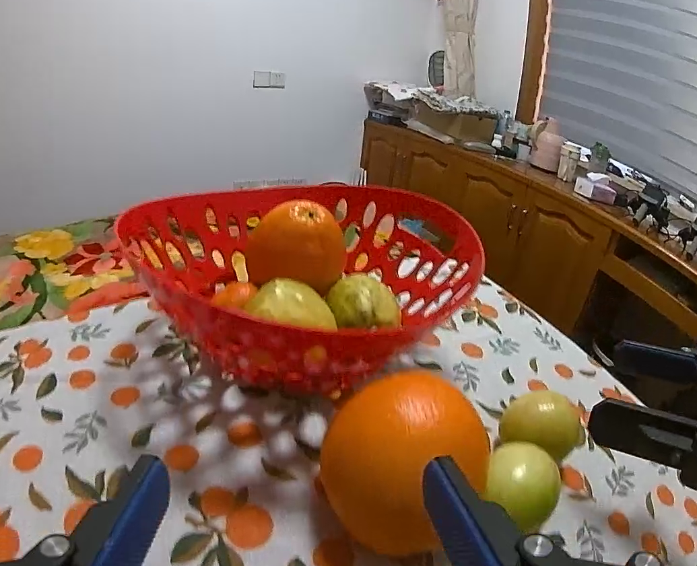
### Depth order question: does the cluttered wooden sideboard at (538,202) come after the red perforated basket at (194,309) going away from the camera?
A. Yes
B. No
A.

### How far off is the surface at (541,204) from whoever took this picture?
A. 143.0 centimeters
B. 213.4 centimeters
A.

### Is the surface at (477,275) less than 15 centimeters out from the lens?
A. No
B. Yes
A.

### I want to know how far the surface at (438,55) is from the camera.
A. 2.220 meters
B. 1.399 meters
A.

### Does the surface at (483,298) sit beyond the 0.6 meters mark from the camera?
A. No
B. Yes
A.

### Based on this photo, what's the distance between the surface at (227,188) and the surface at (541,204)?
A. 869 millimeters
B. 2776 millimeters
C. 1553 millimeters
C.

